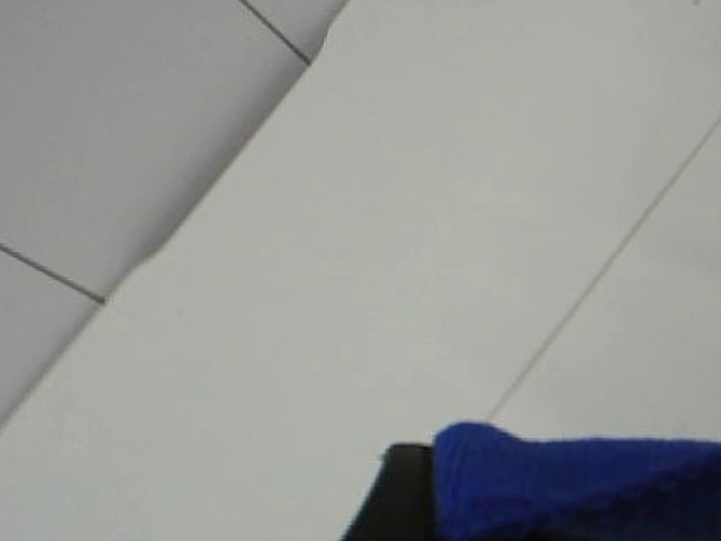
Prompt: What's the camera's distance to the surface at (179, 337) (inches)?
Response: 38.4 inches or so.

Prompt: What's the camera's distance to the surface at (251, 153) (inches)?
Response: 42.9 inches or so.

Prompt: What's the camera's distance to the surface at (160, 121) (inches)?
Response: 41.1 inches or so.

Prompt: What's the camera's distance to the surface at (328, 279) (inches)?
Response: 33.7 inches or so.

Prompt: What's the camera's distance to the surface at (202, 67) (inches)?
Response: 41.1 inches or so.

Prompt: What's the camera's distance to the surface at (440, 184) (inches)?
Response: 32.3 inches or so.

